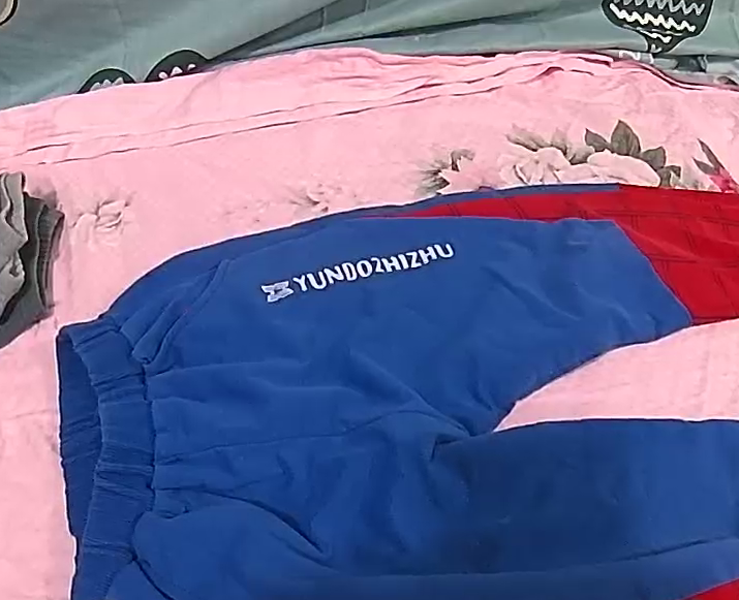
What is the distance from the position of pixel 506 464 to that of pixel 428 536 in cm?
5.9

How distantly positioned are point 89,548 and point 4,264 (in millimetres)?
232

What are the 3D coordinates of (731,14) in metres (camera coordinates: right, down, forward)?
(0.427, -0.375, 0.642)

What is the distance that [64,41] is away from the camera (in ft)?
1.875

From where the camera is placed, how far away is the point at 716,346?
413mm

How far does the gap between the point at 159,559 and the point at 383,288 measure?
0.743 feet

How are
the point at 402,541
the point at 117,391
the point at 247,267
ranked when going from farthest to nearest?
the point at 247,267
the point at 117,391
the point at 402,541

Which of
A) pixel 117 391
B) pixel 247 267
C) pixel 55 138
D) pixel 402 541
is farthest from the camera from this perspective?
pixel 55 138

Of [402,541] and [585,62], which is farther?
[585,62]

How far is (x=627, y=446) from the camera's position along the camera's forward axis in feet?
1.117

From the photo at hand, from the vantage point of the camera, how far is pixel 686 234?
47.6 centimetres

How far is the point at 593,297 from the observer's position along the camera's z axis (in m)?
0.416

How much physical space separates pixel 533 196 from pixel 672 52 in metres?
0.317

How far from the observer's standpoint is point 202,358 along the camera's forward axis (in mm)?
393

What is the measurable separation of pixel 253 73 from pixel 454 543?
46.7 centimetres

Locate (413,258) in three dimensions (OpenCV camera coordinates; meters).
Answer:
(0.031, -0.029, 0.451)

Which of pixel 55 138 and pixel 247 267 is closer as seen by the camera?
pixel 247 267

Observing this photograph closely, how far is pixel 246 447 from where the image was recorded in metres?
0.342

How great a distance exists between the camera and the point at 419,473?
1.056 ft

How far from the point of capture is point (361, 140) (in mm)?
547

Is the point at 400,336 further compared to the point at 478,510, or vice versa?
the point at 400,336

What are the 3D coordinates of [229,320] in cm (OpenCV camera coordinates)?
(-9.0, 1.2, 41.1)

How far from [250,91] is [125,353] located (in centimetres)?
30.2
